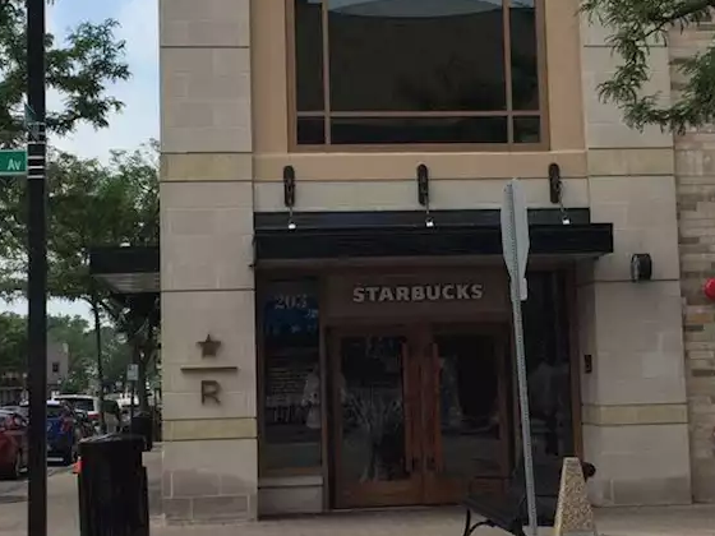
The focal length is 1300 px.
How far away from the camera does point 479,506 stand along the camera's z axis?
1102cm

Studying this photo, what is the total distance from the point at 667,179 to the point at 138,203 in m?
20.1

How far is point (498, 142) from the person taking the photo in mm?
14603

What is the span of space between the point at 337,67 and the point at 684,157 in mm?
4096

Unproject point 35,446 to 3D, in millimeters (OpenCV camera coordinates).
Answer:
(-2833, 1563, 11601)

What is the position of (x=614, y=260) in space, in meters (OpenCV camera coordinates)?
(2.87, -0.08, 14.42)

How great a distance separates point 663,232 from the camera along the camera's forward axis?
47.6 feet

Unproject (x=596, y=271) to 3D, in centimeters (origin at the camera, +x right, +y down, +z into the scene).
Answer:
(267, 4, 1445)

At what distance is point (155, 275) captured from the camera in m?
15.2

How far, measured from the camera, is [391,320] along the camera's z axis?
14843 millimetres

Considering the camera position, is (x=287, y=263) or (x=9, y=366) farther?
(x=9, y=366)

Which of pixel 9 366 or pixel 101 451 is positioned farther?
pixel 9 366

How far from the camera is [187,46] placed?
1407 cm

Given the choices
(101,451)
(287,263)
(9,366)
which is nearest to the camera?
(101,451)

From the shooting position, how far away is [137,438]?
38.6ft

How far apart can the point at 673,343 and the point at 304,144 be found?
4659 millimetres

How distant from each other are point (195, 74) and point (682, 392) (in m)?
6.39

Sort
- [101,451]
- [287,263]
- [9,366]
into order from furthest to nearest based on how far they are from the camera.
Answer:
1. [9,366]
2. [287,263]
3. [101,451]

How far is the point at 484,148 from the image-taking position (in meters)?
14.5

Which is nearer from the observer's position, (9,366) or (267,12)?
(267,12)

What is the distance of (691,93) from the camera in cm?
1228

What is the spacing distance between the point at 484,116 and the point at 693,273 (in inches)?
117

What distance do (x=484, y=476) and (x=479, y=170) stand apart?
338cm
